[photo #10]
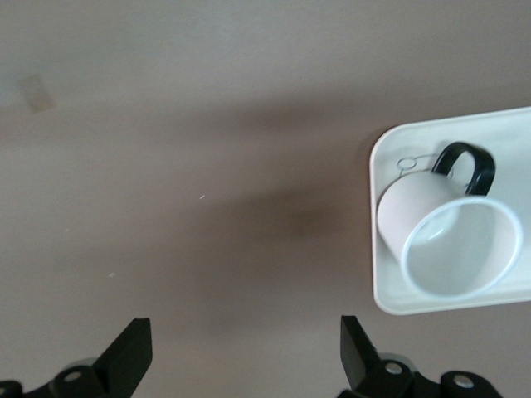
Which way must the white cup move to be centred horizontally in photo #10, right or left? Left.
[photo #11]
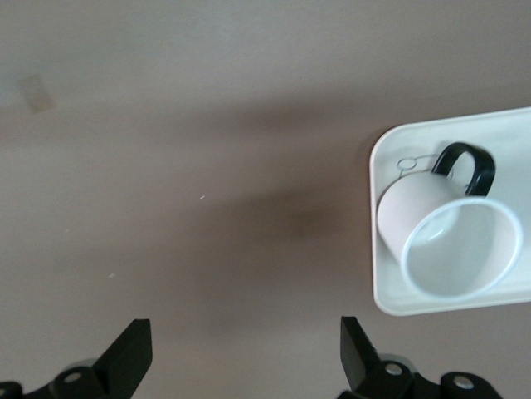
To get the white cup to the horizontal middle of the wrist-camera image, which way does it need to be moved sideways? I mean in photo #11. Left.
